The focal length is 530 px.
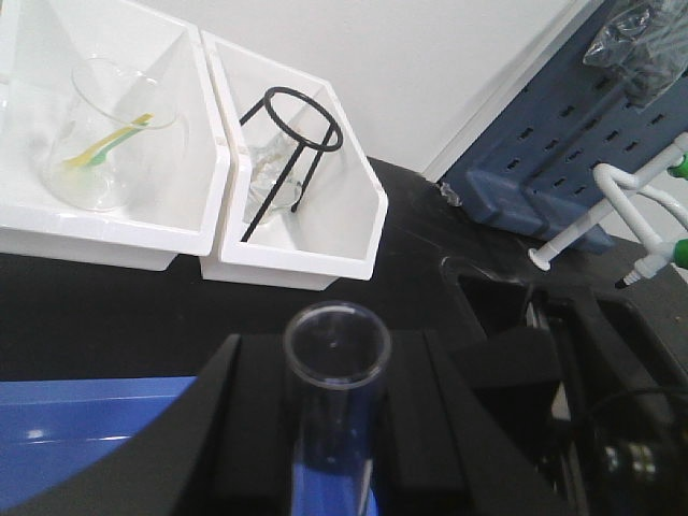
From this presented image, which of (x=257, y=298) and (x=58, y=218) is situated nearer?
(x=58, y=218)

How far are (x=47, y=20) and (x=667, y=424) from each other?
510mm

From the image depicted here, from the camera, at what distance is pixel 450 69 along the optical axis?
719mm

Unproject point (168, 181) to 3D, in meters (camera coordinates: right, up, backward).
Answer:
(-0.133, 0.045, -0.435)

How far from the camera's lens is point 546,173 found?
0.921 metres

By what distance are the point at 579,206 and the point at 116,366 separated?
0.925 metres

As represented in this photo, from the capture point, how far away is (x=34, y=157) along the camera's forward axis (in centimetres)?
43.7

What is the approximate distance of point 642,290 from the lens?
1078mm

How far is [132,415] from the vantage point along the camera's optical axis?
12.91 inches

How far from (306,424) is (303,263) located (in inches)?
14.21

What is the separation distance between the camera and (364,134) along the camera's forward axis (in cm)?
76.7

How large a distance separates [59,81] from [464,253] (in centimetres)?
54.4

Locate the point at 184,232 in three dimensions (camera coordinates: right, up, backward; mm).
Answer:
(-107, 3, -387)

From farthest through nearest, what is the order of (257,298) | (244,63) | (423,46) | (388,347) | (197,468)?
(423,46) → (244,63) → (257,298) → (388,347) → (197,468)

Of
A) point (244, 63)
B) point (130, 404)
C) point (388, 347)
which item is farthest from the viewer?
point (244, 63)

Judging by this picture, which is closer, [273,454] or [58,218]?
[273,454]

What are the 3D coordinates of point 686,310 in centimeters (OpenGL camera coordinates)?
(77.2, -16.0, -116.1)

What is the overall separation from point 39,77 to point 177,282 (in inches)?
8.87

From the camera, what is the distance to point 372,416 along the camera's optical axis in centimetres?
8.9

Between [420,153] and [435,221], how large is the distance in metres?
0.122

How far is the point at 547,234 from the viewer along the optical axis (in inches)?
35.48

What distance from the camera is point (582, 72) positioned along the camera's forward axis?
0.751 meters

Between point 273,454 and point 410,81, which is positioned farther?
point 410,81
